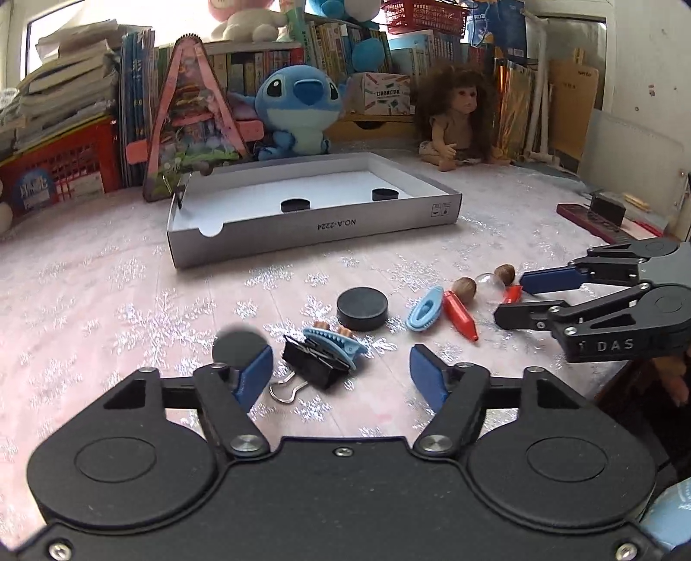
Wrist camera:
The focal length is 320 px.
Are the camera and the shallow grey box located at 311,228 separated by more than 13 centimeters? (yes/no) yes
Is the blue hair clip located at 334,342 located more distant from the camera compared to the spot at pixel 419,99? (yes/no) no
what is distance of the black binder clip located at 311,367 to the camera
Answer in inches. roughly 6.2 inches
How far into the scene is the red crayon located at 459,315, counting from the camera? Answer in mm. roughly 201 millimeters
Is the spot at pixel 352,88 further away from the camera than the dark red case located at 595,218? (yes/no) yes
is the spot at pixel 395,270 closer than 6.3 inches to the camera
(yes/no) no
